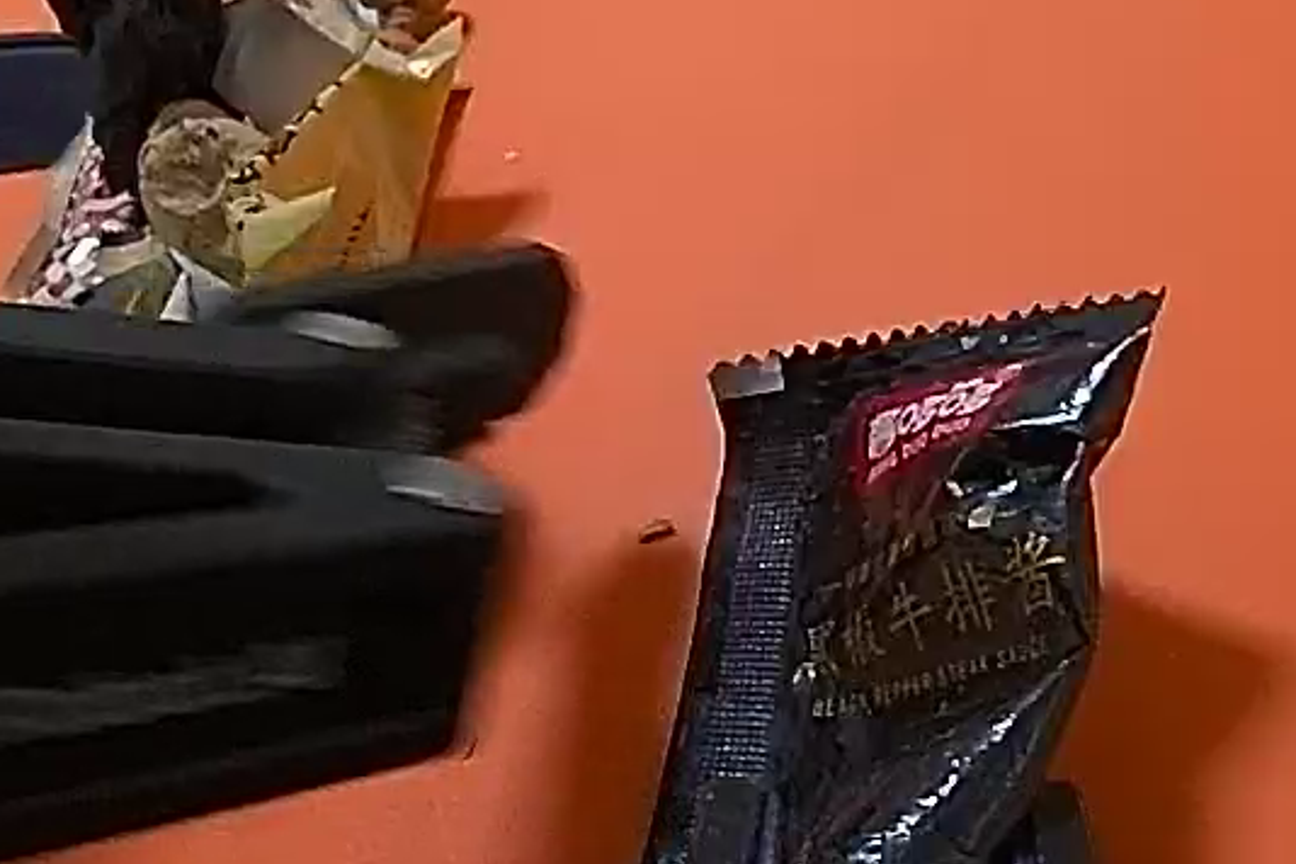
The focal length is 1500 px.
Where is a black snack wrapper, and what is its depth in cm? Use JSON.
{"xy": [896, 573], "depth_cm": 12.5}
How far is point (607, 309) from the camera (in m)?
0.19
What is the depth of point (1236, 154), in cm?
18.7
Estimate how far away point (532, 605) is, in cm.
16.1
